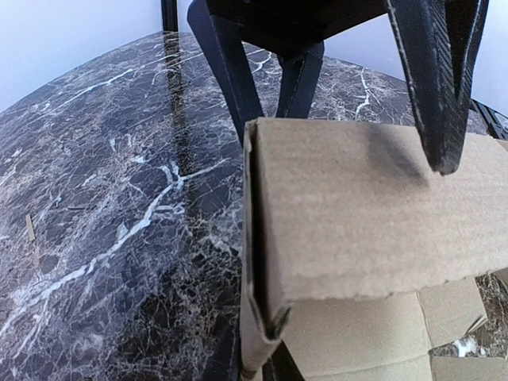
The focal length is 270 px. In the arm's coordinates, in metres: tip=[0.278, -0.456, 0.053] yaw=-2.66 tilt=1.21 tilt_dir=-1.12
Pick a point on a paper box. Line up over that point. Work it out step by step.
Paper box: at (357, 215)
Spot straight below the gripper: (253, 335)
Error right in the image ≈ 0.016 m
Error up in the image ≈ 0.004 m
Image right, in the arm's axes = (cos(yaw), sin(yaw)) = (cos(-2.66), sin(-2.66)) = (-0.886, -0.463)
Image up, in the arm's axes = (-sin(yaw), cos(yaw)) = (0.463, -0.886)
Move = error right × image right + error up × image up = 0.016 × (-0.886, -0.463) + 0.004 × (0.463, -0.886) = (-0.012, -0.011) m
Goal = tip + move = (0.278, -0.456) + (-0.012, -0.011) = (0.266, -0.467) m
Distance to move = √((-0.012)² + (-0.011)²) = 0.016 m
Lined up before moving (within 0.02 m)? 0.016 < 0.02, so yes
